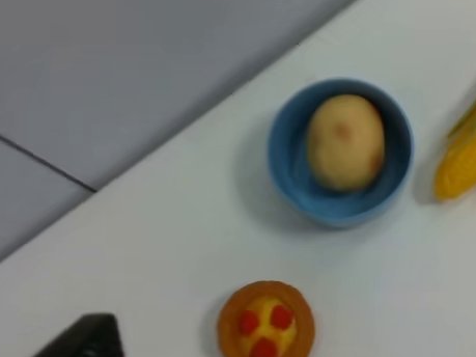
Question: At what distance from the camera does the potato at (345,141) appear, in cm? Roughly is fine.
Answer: Roughly 45 cm.

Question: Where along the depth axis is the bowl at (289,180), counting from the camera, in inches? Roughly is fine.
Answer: Roughly 20 in.

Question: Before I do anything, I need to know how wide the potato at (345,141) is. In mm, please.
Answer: Roughly 58 mm.

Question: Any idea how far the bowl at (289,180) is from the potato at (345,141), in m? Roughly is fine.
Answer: Roughly 0.07 m.

